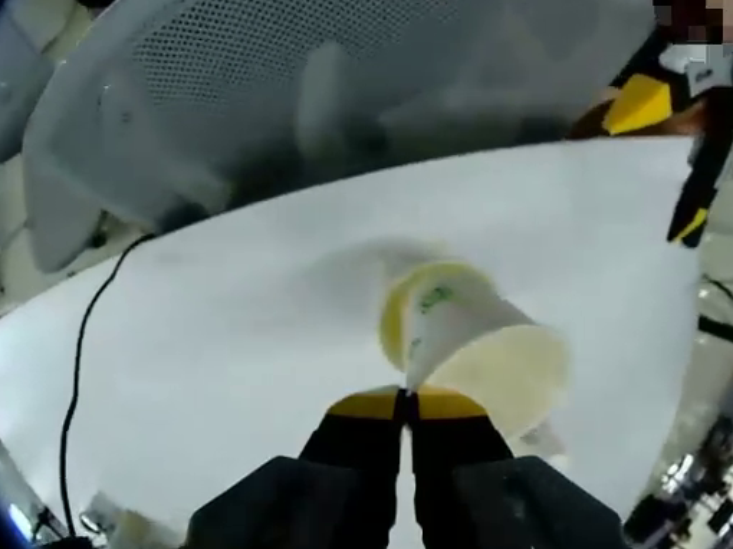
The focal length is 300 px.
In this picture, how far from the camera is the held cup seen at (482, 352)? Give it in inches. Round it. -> About 4 in
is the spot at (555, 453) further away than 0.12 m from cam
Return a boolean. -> True
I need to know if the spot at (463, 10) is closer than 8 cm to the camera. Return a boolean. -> False
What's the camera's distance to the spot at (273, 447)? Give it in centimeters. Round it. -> About 27 cm
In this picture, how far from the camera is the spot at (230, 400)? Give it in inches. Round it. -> About 10 in
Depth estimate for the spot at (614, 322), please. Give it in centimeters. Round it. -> About 27 cm
